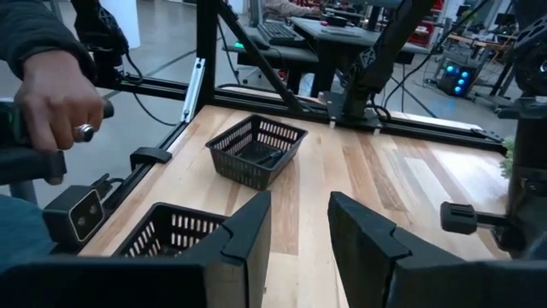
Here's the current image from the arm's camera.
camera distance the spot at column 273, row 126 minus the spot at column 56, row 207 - 246 mm
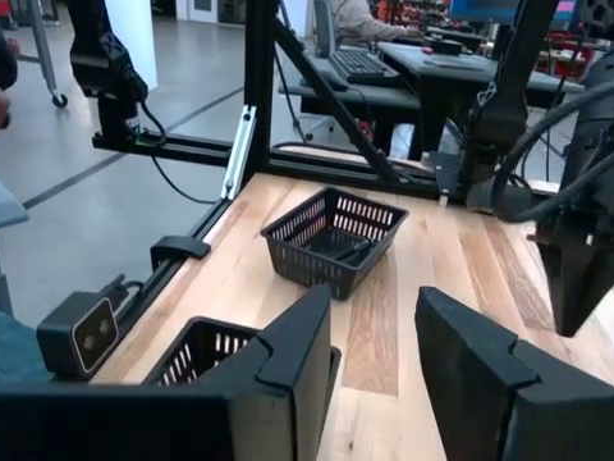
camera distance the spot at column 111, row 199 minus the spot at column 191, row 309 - 2075 mm
